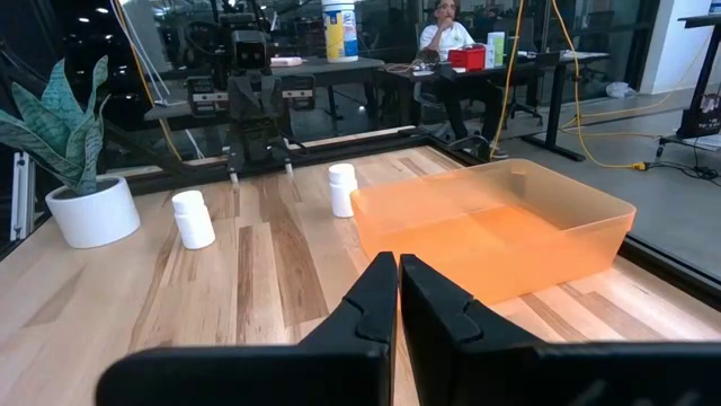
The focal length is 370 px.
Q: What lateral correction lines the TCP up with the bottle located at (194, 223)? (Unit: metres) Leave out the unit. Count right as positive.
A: -0.237
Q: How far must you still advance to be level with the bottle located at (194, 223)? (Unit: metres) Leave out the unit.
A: 0.339
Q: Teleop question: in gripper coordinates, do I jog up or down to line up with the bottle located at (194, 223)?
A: down
